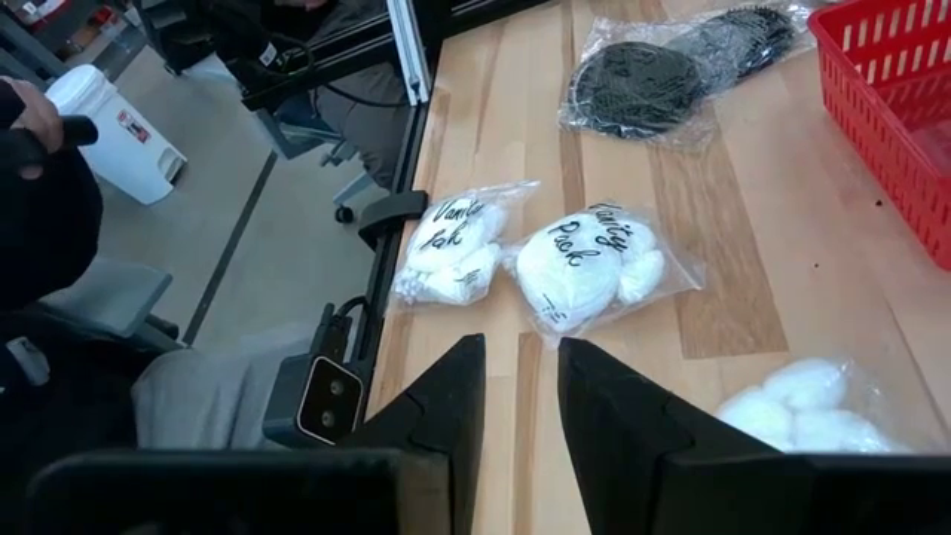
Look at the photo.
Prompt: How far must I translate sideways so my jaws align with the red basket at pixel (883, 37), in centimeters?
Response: 21.0 cm right

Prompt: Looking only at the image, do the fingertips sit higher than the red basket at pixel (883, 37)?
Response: no

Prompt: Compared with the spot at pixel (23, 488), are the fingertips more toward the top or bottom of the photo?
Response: top

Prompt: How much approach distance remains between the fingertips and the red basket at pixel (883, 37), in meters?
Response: approx. 0.192 m

